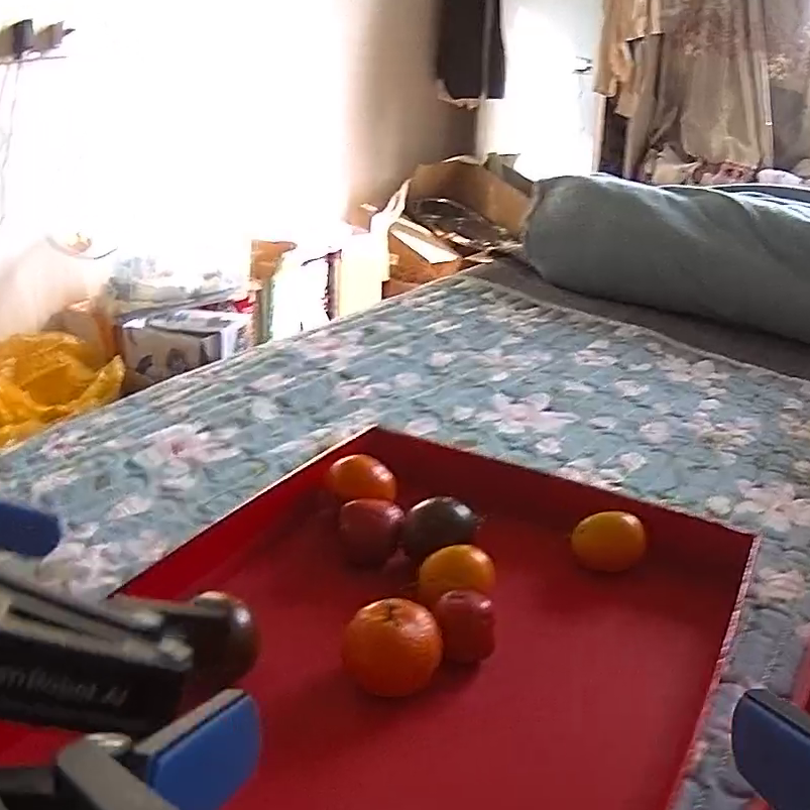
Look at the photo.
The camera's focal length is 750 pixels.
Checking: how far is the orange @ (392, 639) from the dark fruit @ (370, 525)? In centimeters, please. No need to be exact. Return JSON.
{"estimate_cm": 9}

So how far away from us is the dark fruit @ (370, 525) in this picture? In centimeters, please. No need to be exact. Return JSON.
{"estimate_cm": 37}

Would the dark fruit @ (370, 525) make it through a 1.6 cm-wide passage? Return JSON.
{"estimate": false}

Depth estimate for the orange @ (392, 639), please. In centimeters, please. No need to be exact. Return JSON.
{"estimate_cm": 30}

